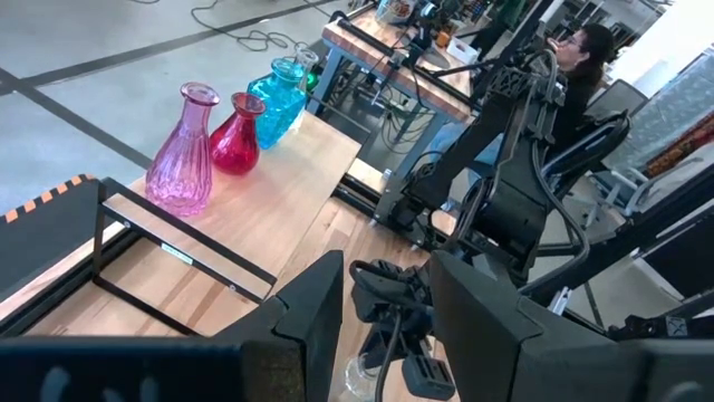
The red vase at (234, 149) is on the left or the right of the end effector? Answer in a sentence. Pretty sure it's left.
How much do the fingers need to go left or right to get in line with the pink vase at (180, 169)? Answer in a sentence. My estimate is 20.1 cm left.
